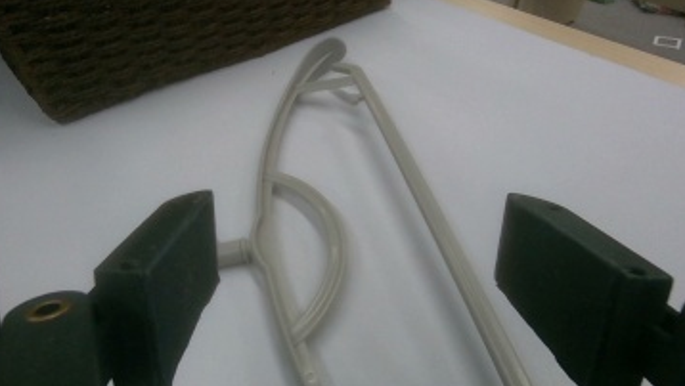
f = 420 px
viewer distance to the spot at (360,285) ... 22.2 cm
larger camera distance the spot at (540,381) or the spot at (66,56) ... The spot at (66,56)
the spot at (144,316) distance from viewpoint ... 6.6 cm
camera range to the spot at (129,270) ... 6.5 cm
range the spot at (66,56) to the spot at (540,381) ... 35.9 cm
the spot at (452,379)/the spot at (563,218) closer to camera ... The spot at (563,218)
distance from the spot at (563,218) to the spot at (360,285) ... 14.5 cm
